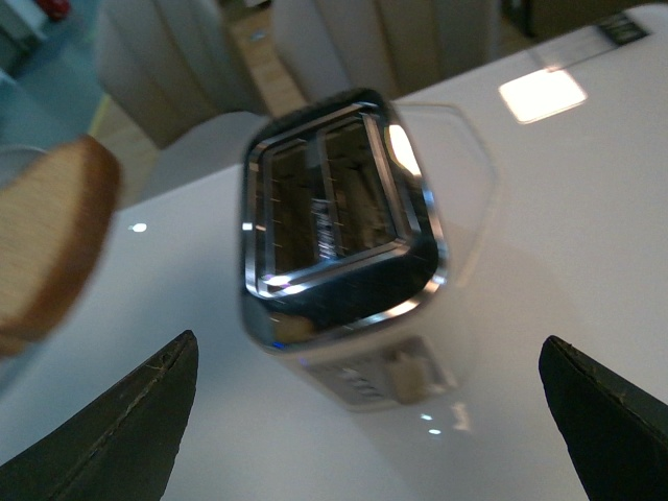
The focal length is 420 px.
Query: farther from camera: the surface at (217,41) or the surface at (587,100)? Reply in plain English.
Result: Of the two, the surface at (217,41) and the surface at (587,100), the farther is the surface at (217,41).
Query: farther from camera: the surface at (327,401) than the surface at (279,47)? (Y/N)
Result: N
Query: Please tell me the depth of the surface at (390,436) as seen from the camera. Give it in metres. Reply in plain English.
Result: The range from the camera to the surface at (390,436) is 0.381 metres.
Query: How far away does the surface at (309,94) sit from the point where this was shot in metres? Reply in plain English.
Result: The surface at (309,94) sits 0.975 metres from the camera.
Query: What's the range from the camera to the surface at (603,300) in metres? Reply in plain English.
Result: Along the camera's viewing axis, the surface at (603,300) is 0.389 metres out.
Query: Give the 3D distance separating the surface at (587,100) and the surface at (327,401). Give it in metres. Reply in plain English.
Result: Measured in 3D, the distance from the surface at (587,100) to the surface at (327,401) is 0.492 metres.
